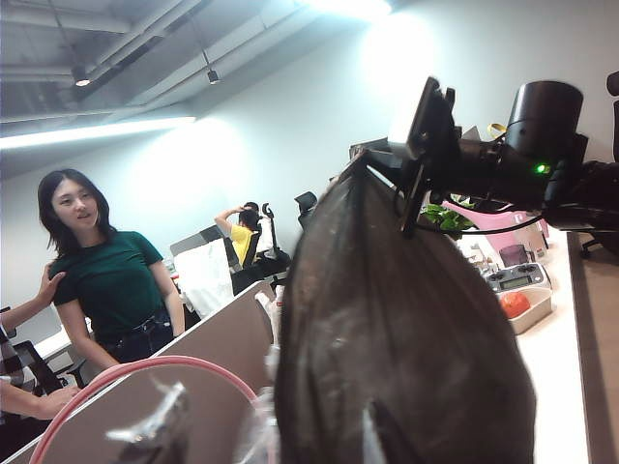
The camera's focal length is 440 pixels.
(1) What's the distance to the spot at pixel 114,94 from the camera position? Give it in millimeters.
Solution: 5254 mm.
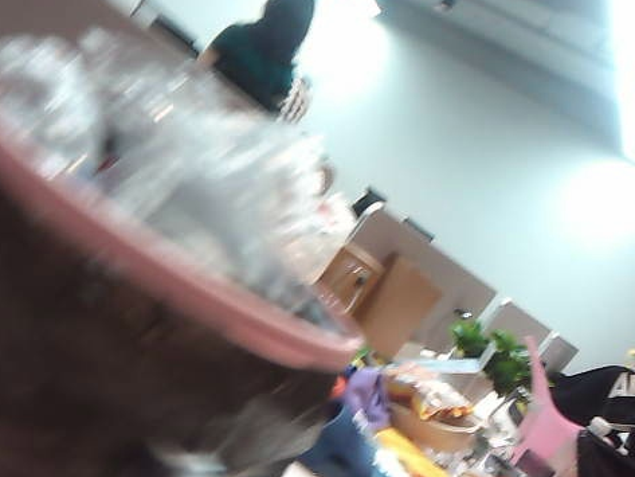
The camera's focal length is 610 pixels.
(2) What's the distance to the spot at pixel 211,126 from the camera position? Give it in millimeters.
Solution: 325 mm.
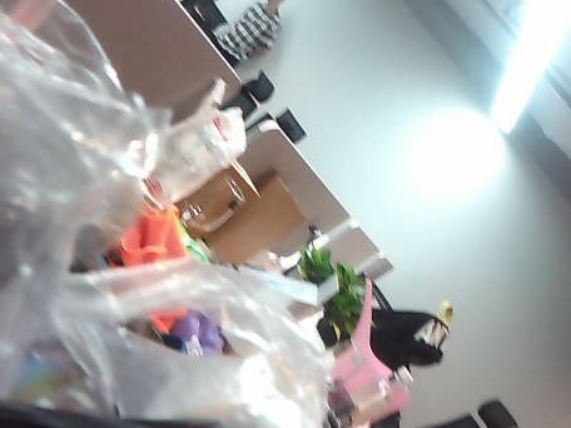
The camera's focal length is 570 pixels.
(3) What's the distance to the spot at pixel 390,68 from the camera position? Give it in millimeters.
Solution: 4750 mm.
